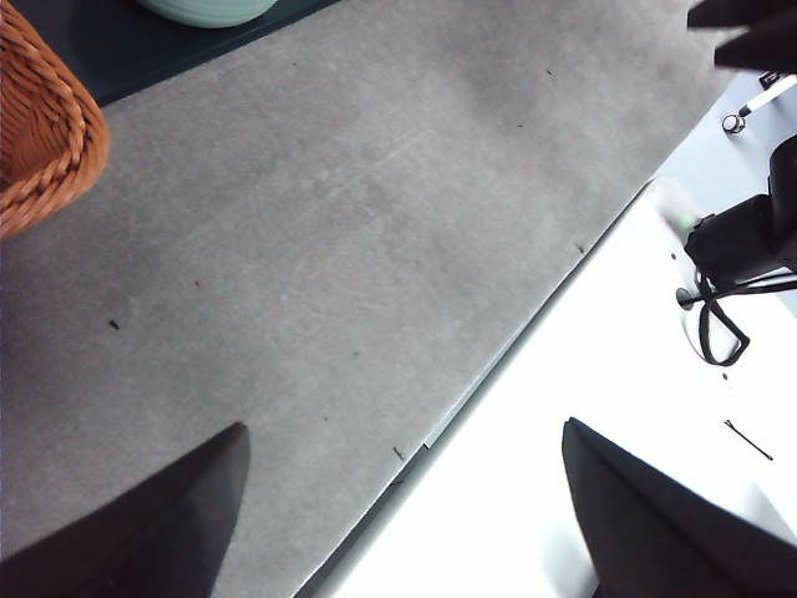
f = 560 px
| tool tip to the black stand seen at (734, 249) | 41.8 cm |
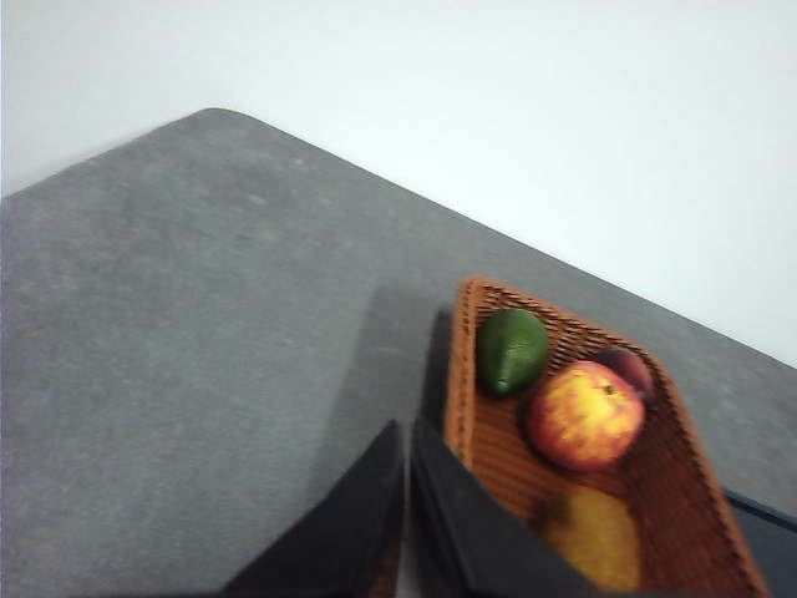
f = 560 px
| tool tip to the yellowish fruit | 22.2 cm |
